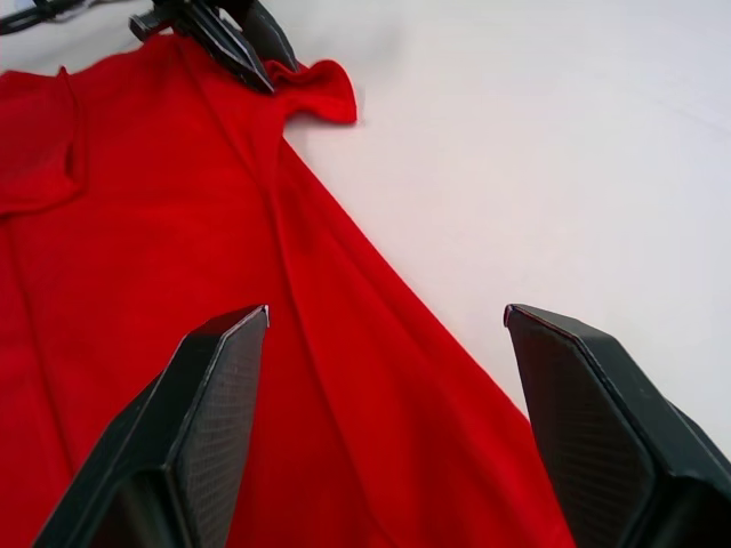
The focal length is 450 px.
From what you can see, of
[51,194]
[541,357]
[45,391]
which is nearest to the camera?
[541,357]

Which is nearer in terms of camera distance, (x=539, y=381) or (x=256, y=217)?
(x=539, y=381)

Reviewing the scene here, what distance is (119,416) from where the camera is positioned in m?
0.06

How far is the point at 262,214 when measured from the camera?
230 mm

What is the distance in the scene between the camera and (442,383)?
0.16 metres

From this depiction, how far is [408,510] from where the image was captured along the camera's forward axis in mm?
135

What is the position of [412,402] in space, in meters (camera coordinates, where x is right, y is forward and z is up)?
(0.017, 0.159, -0.047)

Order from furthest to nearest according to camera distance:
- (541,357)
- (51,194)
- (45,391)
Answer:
(51,194) > (45,391) > (541,357)

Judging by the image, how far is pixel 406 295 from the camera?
0.19 m

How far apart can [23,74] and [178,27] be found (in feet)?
0.46

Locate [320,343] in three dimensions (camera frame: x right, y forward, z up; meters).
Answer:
(-0.018, 0.179, -0.029)

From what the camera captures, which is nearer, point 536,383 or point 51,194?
point 536,383

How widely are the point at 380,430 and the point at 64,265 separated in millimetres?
181

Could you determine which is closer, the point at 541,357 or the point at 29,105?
the point at 541,357

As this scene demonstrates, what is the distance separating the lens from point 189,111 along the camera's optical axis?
11.42 inches

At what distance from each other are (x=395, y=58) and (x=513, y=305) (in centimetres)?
27.5

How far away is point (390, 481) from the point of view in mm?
141

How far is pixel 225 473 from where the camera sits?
0.232 feet

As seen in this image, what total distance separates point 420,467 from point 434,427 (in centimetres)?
1.4

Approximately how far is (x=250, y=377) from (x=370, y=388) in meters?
0.08

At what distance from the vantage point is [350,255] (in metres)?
0.21

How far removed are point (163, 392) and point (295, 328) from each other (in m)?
0.12

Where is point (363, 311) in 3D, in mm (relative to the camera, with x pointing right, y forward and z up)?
(-1, 186, -17)
